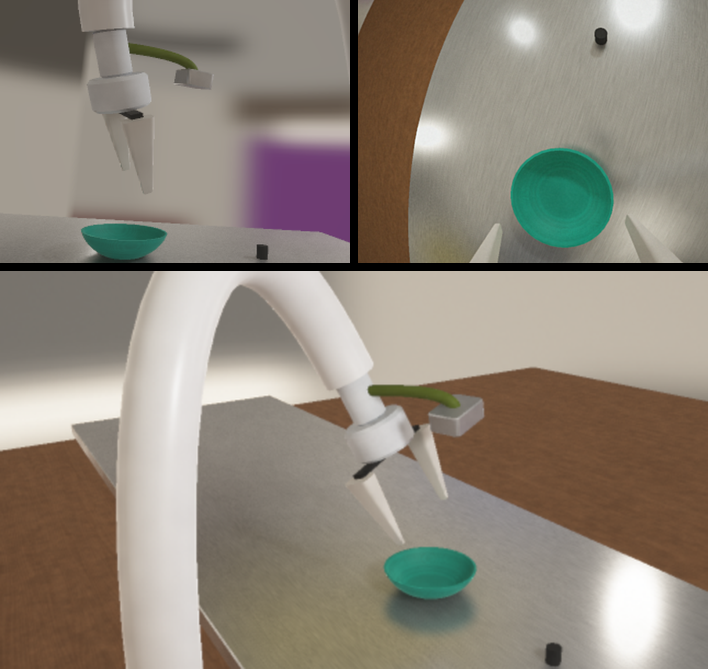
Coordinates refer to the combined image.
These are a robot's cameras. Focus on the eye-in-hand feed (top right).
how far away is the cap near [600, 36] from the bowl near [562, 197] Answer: 21.3 cm
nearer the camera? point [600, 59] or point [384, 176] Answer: point [600, 59]
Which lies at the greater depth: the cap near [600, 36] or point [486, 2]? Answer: point [486, 2]
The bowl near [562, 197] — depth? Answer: 24.3 cm
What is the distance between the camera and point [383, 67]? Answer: 186.4 cm
